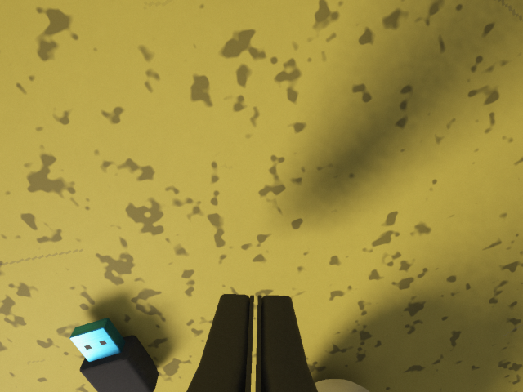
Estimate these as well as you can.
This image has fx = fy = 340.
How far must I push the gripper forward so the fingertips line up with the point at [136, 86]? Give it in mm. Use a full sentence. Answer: Only counting the approach direction, the point at [136, 86] is forward of the fingertip plane by 15 millimetres.
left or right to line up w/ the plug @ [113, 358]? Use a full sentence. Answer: Horizontally, the plug @ [113, 358] is offset from the gripper to the left.
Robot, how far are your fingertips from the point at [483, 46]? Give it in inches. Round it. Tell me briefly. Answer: The point at [483, 46] sits 3 inches from the gripper's fingertips.
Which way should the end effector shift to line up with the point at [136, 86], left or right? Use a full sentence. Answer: To line up with the point at [136, 86], the gripper must shift left.
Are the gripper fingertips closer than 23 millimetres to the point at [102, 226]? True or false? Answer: false
